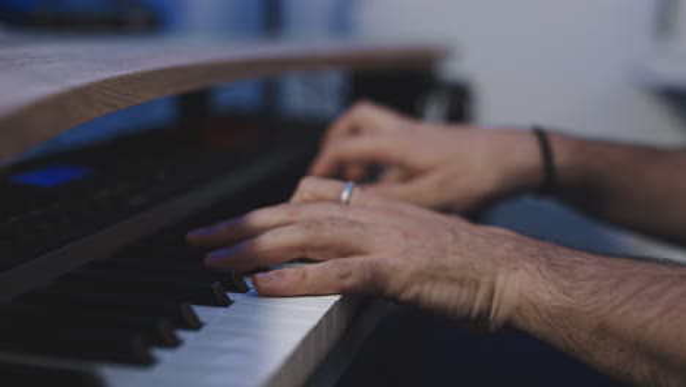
How far is the black piano key at (117,305) from where the picture was taken? Give it in cm.
=> 46.3
How far is the black beaded bracelet from where the picture was taken? Give it in cm.
=> 75.6
How far is the black piano key at (117,305) away from the black beaded bracelet at (546,163)? Give it in cm.
=> 40.9
How wide is the black piano key at (117,305), for grasping purposes? Give it in cm.
=> 0.9
The black piano key at (117,305) length? Give it in cm.
=> 9.0
